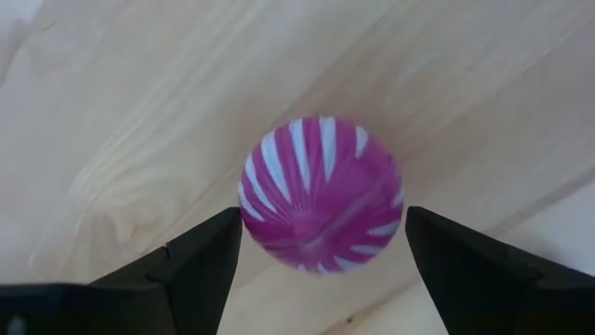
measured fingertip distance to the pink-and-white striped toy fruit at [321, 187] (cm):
2.5
